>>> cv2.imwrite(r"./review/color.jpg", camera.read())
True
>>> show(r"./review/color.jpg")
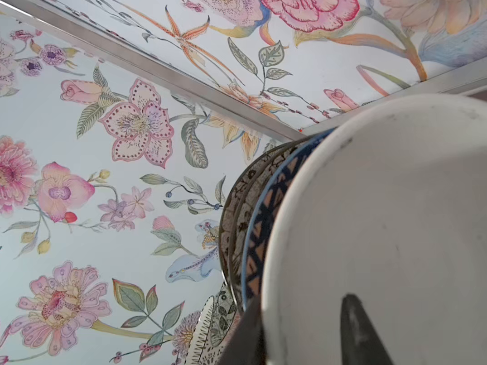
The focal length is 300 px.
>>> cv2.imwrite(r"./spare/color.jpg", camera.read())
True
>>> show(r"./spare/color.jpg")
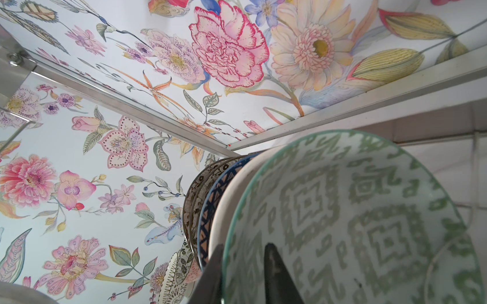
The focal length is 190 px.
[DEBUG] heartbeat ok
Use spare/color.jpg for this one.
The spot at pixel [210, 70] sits 35.5 cm from the camera.
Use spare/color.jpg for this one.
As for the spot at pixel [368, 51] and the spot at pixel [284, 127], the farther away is the spot at pixel [284, 127].
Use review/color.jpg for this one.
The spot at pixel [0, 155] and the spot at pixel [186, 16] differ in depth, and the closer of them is the spot at pixel [186, 16].
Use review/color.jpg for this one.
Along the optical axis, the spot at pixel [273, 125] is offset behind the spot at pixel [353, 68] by 35.0 cm.
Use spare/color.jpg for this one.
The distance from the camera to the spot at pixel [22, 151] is 53.1 cm.
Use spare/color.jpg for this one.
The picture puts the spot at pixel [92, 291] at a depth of 57.1 cm.
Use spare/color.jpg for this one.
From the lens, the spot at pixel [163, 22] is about 28.7 cm away.
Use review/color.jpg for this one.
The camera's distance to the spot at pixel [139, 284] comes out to 70.1 cm.
